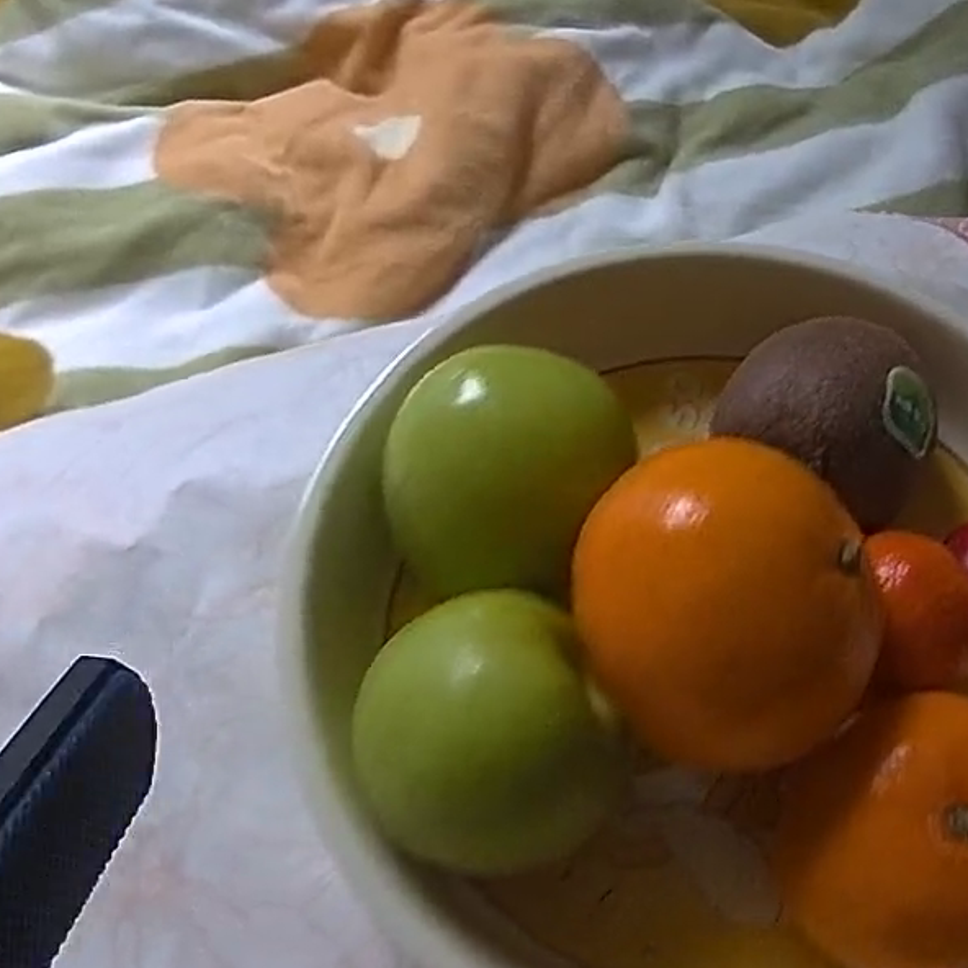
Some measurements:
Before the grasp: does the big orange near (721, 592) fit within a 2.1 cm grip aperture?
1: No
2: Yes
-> 1: No
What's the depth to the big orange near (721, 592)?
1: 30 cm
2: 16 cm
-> 2: 16 cm
